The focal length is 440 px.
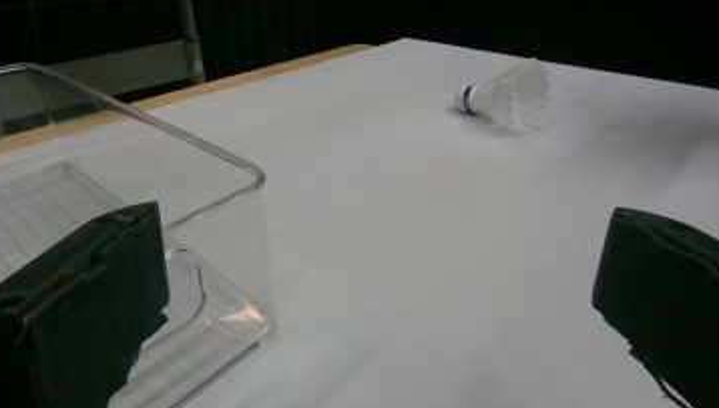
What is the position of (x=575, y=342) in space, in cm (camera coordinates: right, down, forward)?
(9.6, 6.2, 19.7)

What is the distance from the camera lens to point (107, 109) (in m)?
0.232

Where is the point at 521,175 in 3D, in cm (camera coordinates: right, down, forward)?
(11.9, -2.1, 32.7)

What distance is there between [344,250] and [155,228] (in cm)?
16.7

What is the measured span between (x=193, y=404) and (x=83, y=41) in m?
1.698

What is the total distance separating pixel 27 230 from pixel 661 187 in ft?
1.382

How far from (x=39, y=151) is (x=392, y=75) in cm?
37.7

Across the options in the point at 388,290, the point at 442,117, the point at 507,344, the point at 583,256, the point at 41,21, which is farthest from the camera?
the point at 41,21

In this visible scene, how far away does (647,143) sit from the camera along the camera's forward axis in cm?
38.1

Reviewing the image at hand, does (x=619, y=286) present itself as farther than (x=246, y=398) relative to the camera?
No

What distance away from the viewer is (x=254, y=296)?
0.176 meters

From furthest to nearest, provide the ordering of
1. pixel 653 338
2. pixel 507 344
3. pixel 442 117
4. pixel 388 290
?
pixel 442 117 > pixel 388 290 > pixel 507 344 > pixel 653 338

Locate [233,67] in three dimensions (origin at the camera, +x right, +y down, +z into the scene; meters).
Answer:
(-0.469, -0.509, 1.603)

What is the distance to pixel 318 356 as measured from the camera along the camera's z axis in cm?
18.5

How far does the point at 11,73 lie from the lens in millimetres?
289

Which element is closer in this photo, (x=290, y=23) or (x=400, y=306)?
(x=400, y=306)

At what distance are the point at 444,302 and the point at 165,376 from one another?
12.8 cm

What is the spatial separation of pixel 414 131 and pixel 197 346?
28.1 cm

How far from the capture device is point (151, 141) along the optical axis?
0.208 meters

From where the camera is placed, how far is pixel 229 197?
0.467 feet

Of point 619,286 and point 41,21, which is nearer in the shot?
point 619,286

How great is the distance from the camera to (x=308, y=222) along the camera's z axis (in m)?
0.269

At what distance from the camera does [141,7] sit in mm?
1476
